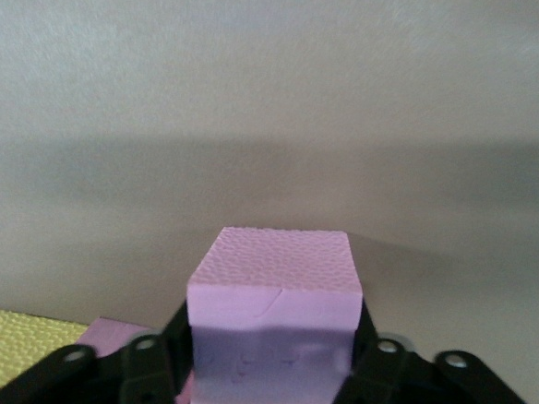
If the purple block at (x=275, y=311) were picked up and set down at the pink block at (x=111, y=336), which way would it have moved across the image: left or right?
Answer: Left.
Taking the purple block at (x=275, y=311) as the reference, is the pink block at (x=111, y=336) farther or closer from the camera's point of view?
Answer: Farther.
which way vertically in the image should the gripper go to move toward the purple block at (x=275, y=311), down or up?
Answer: Up.
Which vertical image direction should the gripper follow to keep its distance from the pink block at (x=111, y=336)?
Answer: Up.
